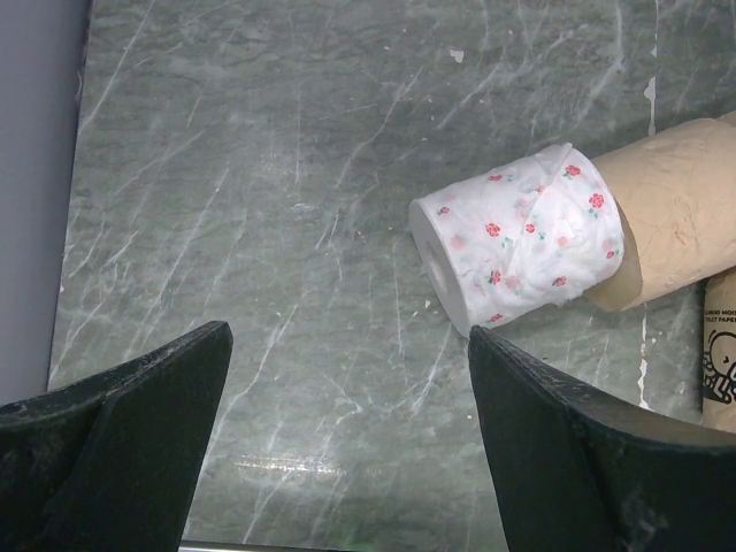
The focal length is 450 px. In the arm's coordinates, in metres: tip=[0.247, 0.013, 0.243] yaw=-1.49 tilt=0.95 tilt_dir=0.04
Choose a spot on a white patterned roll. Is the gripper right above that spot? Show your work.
White patterned roll: pixel (518, 247)
Going straight down, the gripper lands at: (357, 323)
Gap right in the picture ≈ 0.099 m
Gap up in the picture ≈ 0.050 m
Picture right, in the arm's axes = (cos(yaw), sin(yaw)) = (cos(-1.49), sin(-1.49)) = (0.081, -0.997)
Picture up, in the arm's axes = (-sin(yaw), cos(yaw)) = (0.997, 0.081)
Move = gap right · picture right + gap up · picture up = 0.099 · (0.081, -0.997) + 0.050 · (0.997, 0.081) = (0.058, -0.095) m
Goal = tip + move = (0.247, 0.013) + (0.058, -0.095) = (0.305, -0.082) m
Distance to move = √(0.058² + (-0.095)²) = 0.111 m
Lined up (within 0.02 m)? 0.111 ≥ 0.02, so no
